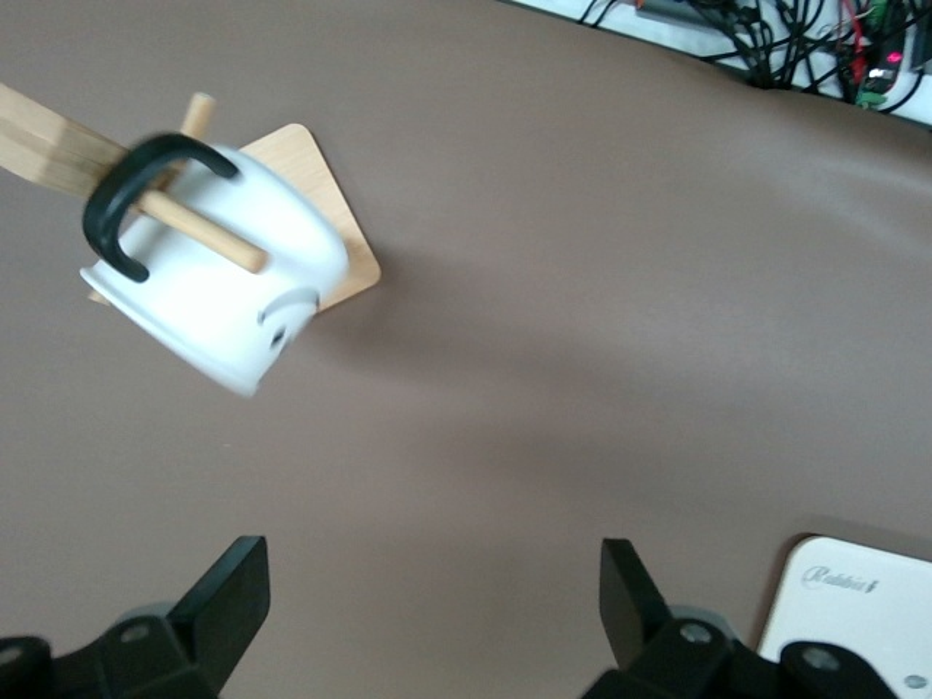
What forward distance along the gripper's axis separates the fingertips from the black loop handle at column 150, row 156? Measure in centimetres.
6.2
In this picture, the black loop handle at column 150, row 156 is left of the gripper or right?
left
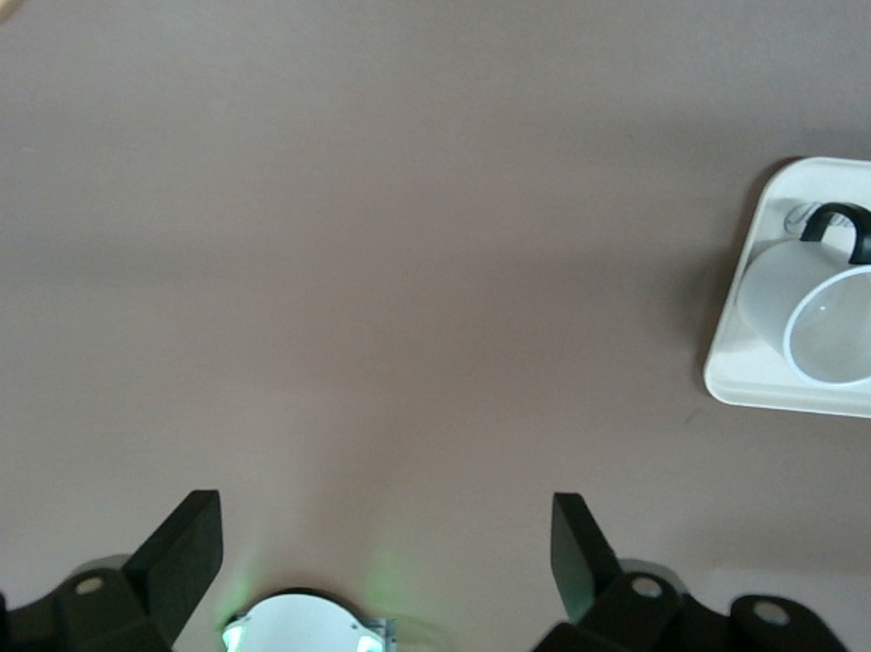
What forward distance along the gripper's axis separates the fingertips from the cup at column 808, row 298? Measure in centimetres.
22.6
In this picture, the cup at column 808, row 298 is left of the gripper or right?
right
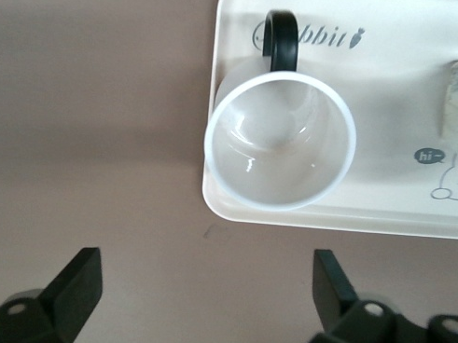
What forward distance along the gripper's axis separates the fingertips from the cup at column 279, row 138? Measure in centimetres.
15.6
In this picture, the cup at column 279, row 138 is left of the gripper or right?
right
